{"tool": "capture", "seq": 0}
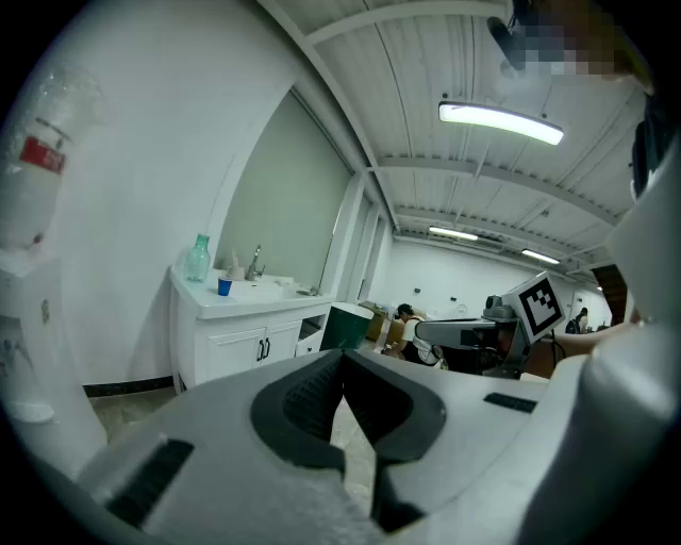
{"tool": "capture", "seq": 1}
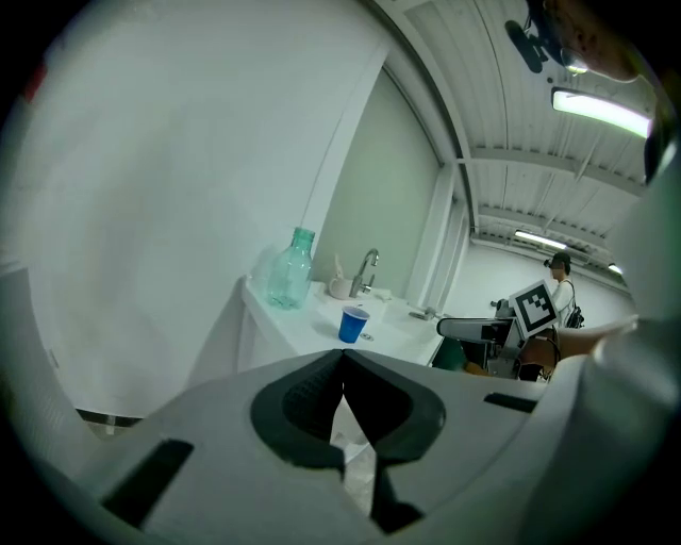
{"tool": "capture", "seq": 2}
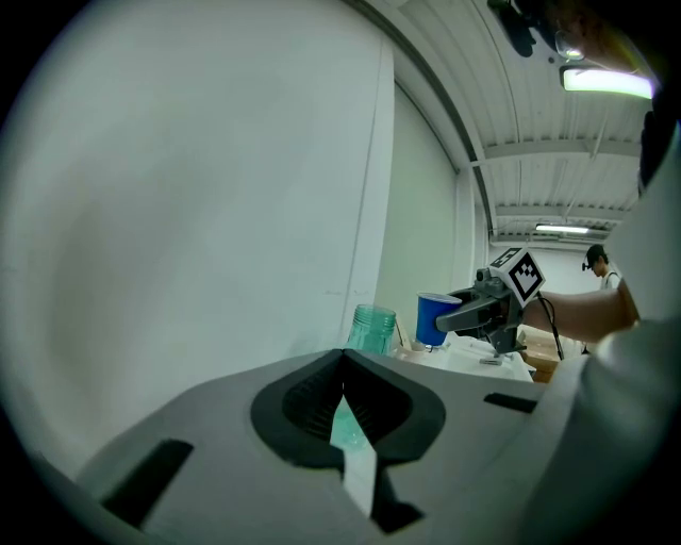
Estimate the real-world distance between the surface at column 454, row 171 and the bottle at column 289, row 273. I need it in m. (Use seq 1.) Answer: Straight line: 2.5 metres.
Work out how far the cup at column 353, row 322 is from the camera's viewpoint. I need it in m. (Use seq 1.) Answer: I'd estimate 0.4 metres.
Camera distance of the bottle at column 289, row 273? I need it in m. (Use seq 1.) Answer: Estimated at 0.4 metres.
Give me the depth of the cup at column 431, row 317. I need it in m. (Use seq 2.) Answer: The depth is 0.2 metres.
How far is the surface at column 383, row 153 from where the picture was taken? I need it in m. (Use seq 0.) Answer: Depth: 2.2 metres.
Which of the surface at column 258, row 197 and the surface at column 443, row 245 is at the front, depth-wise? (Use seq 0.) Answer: The surface at column 258, row 197, by the look of it.
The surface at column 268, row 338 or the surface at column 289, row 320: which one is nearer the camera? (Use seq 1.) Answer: The surface at column 268, row 338, it seems.
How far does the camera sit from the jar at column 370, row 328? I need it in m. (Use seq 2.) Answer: About 0.2 metres from the camera.
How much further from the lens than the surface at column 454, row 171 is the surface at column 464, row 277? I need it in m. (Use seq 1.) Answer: 2.0 metres.
